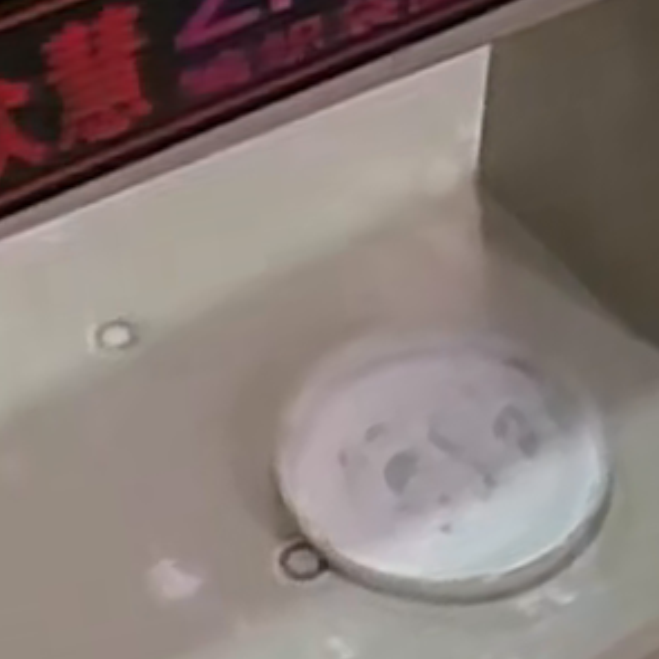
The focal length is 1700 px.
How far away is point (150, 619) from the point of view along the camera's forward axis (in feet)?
1.47

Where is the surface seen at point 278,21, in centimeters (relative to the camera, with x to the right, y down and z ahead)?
(-0.9, -5.6, 31.8)

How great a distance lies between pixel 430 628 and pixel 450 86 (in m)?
0.20

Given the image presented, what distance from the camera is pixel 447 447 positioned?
1.589ft

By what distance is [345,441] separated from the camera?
485mm

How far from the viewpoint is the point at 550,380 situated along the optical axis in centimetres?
49.8

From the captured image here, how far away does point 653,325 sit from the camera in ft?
1.65

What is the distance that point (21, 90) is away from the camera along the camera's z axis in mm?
295

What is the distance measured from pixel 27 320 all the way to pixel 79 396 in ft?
0.12

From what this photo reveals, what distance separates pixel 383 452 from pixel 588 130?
0.11 metres

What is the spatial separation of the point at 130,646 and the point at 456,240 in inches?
7.19

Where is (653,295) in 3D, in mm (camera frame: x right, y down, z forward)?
(95, -10, 497)

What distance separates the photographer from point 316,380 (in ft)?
1.63

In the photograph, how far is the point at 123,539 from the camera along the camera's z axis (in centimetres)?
46.4

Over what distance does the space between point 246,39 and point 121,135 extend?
0.03 meters

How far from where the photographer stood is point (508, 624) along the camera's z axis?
446 mm

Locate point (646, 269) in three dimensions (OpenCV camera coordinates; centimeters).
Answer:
(9.3, -1.8, 49.4)

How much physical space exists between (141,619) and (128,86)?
186 millimetres
